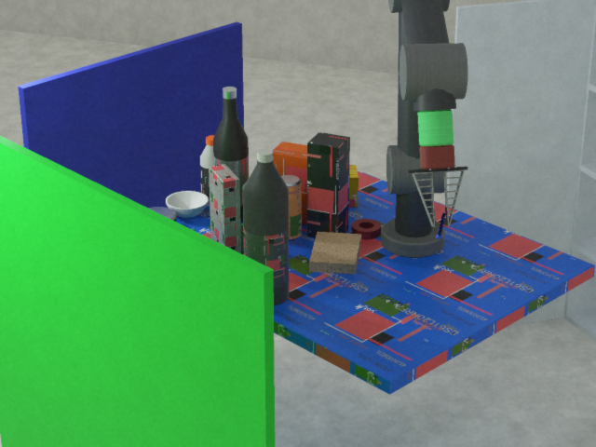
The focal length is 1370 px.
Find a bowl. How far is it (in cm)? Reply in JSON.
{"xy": [187, 203], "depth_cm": 308.6}
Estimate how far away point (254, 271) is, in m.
2.11
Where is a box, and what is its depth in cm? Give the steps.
Location: (335, 252)
Endpoints: (312, 251), (359, 254)
Size in the image = √((359 - 312)² + (254 - 251)²) = 47 px
Physical size ≈ 9.8 cm
Distance = focal length · physical size / size in the image = 1370 · 9.8 / 47 = 285.7 cm
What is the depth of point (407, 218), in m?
2.86
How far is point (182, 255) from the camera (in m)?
2.24
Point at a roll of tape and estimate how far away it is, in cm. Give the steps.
Location: (367, 228)
Endpoints: (352, 229), (380, 229)
Size in the image = 380 - 352 = 28 px
Physical size ≈ 6.0 cm
Distance = focal length · physical size / size in the image = 1370 · 6.0 / 28 = 293.6 cm
